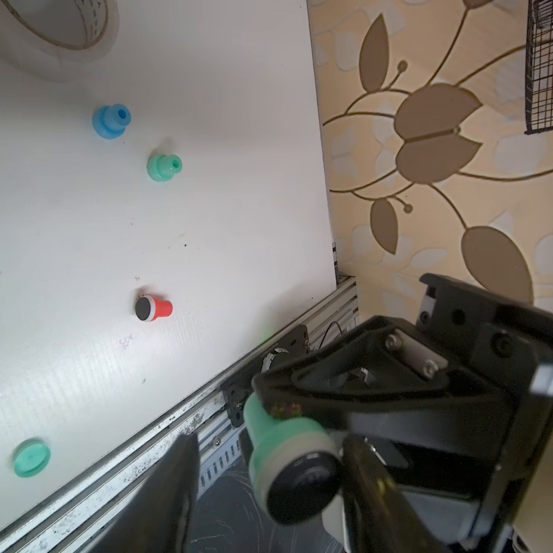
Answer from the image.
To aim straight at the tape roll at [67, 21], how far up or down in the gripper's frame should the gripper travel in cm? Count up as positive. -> 15.3
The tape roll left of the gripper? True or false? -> True.
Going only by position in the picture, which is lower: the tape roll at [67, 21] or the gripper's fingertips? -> The gripper's fingertips.
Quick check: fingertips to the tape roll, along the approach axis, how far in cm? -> 27.8
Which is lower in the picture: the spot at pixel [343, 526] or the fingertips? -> The spot at pixel [343, 526].
